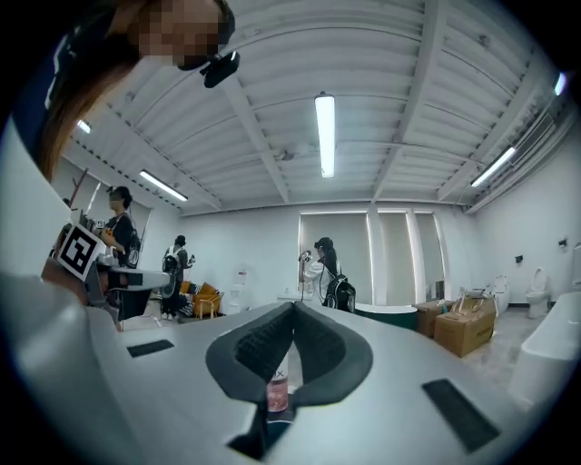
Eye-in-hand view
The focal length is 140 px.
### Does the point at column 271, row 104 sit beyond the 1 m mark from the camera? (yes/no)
Yes.

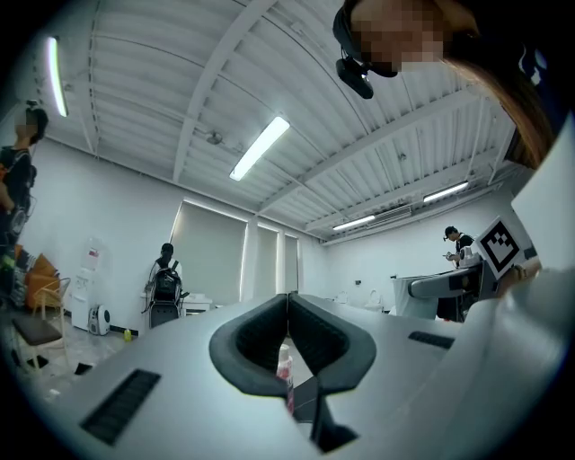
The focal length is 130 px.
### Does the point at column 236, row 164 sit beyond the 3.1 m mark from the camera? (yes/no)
No.

